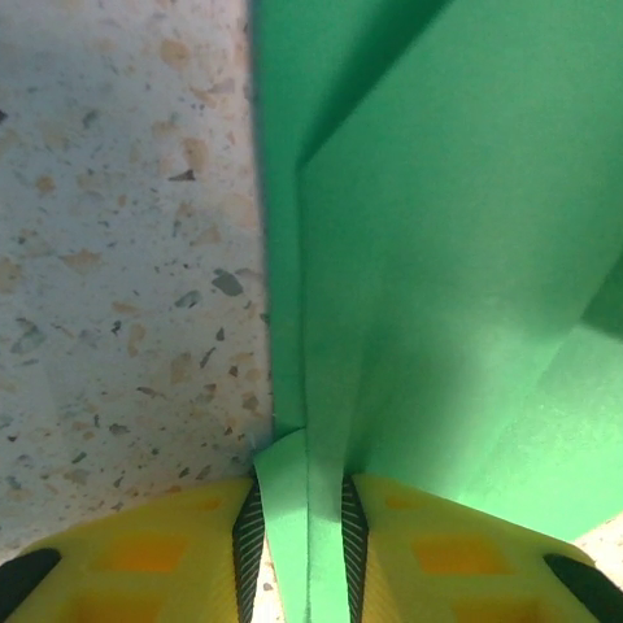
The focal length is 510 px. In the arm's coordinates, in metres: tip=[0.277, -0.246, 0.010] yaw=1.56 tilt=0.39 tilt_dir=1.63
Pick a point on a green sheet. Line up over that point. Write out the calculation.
Green sheet: pixel (486, 168)
Spot straight below the gripper: (299, 492)
Gap right in the picture ≈ 0.029 m
Gap up in the picture ≈ 0.057 m
Picture right, in the arm's axes = (cos(yaw), sin(yaw)) = (cos(1.56), sin(1.56)) = (0.011, 1.000)
Picture up, in the arm's axes = (-sin(yaw), cos(yaw)) = (-1.000, 0.011)
Move = gap right × picture right + gap up × picture up = 0.029 × (0.011, 1.000) + 0.057 × (-1.000, 0.011) = (-0.057, 0.030) m
New position = tip + move = (0.277, -0.246) + (-0.057, 0.030) = (0.220, -0.216) m
Distance to move = √((-0.057)² + 0.030²) = 0.064 m
Lined up before moving (within 0.02 m)? 0.064 ≥ 0.02, so no
